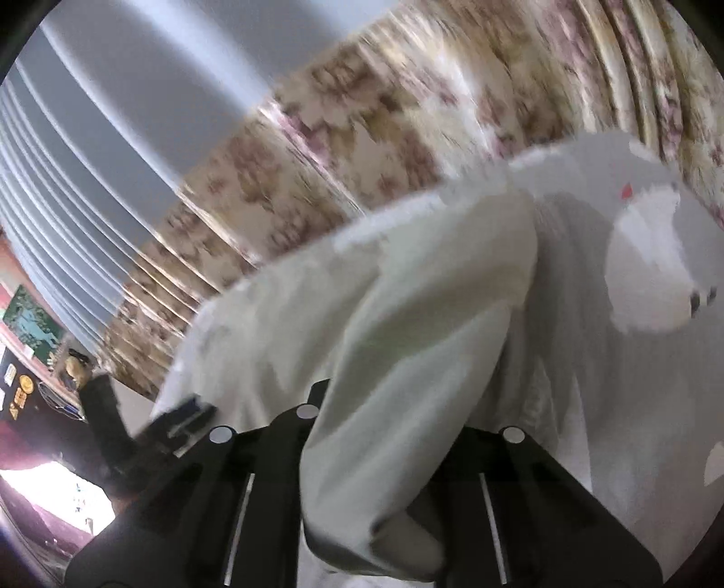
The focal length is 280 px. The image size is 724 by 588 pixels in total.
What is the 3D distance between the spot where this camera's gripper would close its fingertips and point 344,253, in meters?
0.253

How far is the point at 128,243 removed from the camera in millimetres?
565

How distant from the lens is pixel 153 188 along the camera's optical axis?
1.614 ft

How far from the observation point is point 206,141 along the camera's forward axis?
1.333ft

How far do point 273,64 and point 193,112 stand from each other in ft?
0.622

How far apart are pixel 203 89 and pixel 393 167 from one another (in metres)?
0.390

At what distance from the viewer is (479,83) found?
0.263 metres

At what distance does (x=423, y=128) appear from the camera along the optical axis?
40.3cm

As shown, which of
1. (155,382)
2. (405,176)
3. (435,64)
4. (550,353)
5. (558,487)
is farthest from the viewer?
(155,382)

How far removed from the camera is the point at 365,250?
335 millimetres

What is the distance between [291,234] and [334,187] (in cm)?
14.1

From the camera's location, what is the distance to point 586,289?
151 mm

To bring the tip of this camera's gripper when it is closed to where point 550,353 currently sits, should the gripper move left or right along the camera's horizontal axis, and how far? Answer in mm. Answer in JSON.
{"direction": "right", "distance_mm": 120}

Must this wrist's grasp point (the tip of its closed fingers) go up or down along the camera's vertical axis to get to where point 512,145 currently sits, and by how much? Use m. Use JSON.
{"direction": "up", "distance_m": 0.244}

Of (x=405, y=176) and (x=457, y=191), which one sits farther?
(x=405, y=176)

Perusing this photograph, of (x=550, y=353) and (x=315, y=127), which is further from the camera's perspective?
(x=315, y=127)

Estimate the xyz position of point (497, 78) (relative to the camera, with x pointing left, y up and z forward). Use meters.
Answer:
(-0.184, 0.287, 0.263)

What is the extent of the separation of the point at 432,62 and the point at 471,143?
0.140 m

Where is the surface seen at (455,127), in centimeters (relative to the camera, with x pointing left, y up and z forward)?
(-14.1, 24.8, 35.6)

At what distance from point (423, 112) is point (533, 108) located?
19.8cm

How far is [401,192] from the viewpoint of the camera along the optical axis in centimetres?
48.2

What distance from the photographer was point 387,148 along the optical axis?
1.424ft

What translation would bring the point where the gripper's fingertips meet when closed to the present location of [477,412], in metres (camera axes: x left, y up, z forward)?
(-0.073, -0.042, 0.027)

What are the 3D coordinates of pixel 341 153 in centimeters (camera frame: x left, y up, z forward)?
(3.3, 22.0, 40.8)

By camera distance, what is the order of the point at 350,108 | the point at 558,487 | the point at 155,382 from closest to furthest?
the point at 558,487, the point at 350,108, the point at 155,382

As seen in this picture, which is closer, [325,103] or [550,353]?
[550,353]

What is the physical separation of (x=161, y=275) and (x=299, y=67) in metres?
0.715
